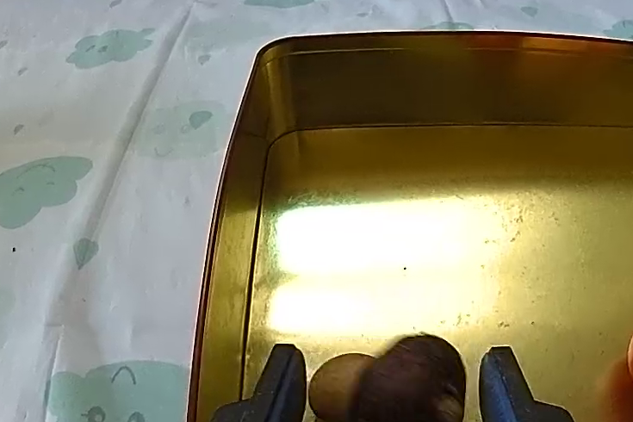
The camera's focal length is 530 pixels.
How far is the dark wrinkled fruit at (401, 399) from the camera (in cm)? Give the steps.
True size ~ 2.8 cm
Opposite edges: (354, 394), (464, 406)
Size in pixels = sqrt((464 - 354)**2 + (406 - 394)**2) = 111 px
Distance from the camera = focal length * true size / size in pixels = 530 * 2.8 / 111 = 13.4 cm
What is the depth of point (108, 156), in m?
0.226
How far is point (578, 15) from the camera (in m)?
0.331
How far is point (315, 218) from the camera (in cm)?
20.3
